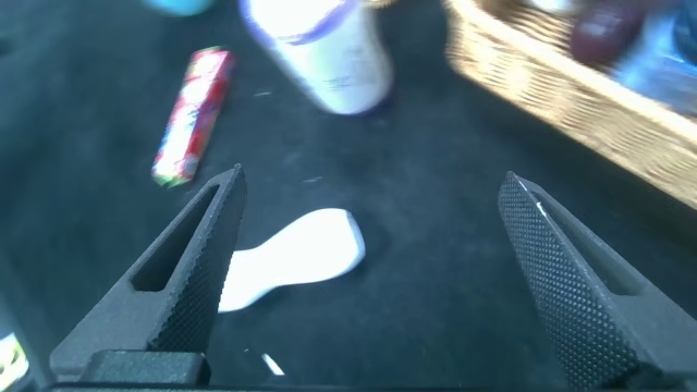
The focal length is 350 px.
- Which of the surface at <245, 66> and the white bottle @ <294, 259> is the camera farther from?
A. the white bottle @ <294, 259>
B. the surface at <245, 66>
- B
- Say the depth of the surface at <408, 89>.
A. 20.2 cm
B. 28.4 cm
C. 10.2 cm
D. 14.4 cm
- B
- How far away from the viewer does the surface at <292, 178> sit?
A. 20.4 cm
B. 13.8 cm
C. 30.1 cm
D. 44.4 cm
- C
- What's the depth of the surface at <291, 315> in this frame?
A. 48.1 cm
B. 27.6 cm
- B
- What's the distance from my viewpoint to the surface at <174, 213>?
A. 33.1 cm
B. 17.1 cm
- A
- Not the pixel distance, the real one: how far is the white bottle @ <294, 259> from the surface at <685, 108>?
A. 25.2 cm
B. 39.8 cm
- A
